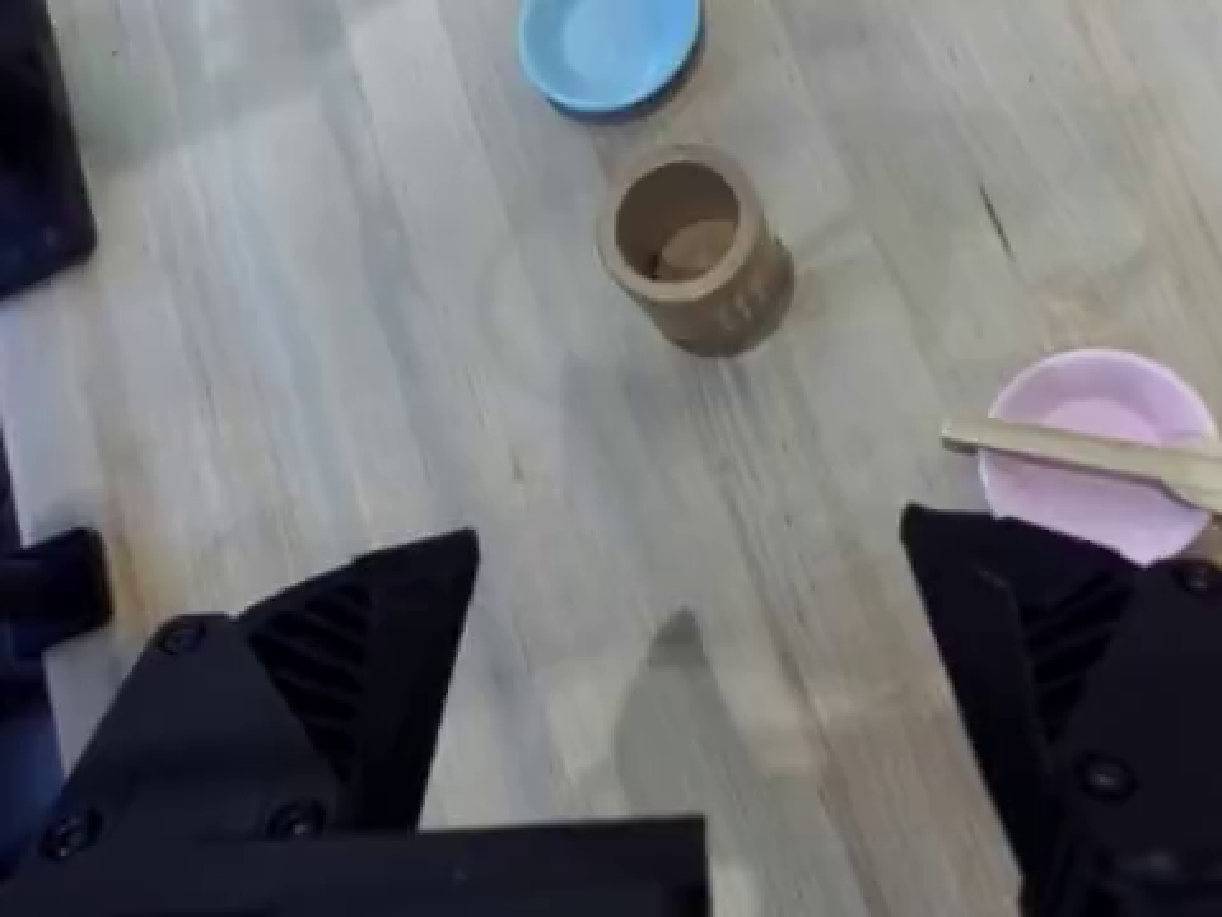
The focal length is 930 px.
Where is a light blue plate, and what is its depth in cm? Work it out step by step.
Pixel: (607, 49)
Edges: (523, 57), (688, 57)
Apparent size = 688 − 523 = 165 px
True size ≈ 7.2 cm
Distance from the camera = focal length × true size / apparent size = 930 × 7.2 / 165 = 40.6 cm
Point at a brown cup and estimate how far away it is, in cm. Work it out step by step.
Pixel: (686, 243)
Edges: (629, 171), (772, 330)
Apparent size = √((772 − 629)² + (330 − 171)²) = 214 px
True size ≈ 8.0 cm
Distance from the camera = focal length × true size / apparent size = 930 × 8.0 / 214 = 34.8 cm
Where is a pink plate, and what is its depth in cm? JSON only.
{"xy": [1106, 393], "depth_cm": 32.9}
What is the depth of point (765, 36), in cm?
38.5
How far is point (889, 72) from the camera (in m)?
0.37
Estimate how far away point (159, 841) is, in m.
0.11
